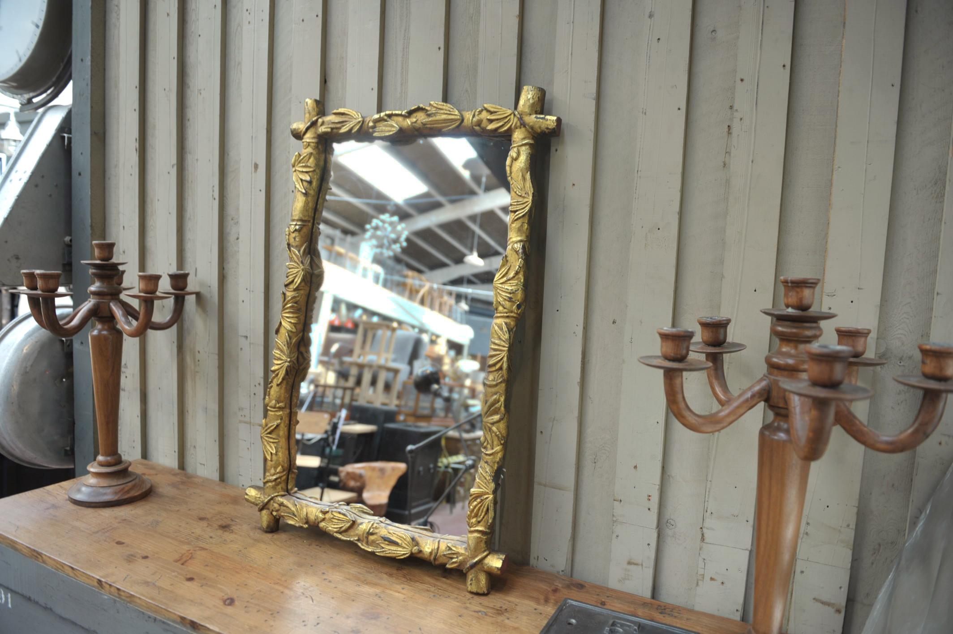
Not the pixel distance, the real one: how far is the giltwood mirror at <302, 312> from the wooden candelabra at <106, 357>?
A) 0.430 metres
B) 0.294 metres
A
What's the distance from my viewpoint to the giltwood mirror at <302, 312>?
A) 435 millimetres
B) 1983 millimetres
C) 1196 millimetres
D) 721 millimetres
C
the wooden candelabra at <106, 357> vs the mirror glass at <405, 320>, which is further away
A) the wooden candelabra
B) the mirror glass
B
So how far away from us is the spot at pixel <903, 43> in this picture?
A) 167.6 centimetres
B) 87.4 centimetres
B
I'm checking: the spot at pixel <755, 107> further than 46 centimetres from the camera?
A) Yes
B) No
A
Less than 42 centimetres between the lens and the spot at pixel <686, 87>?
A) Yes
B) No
B
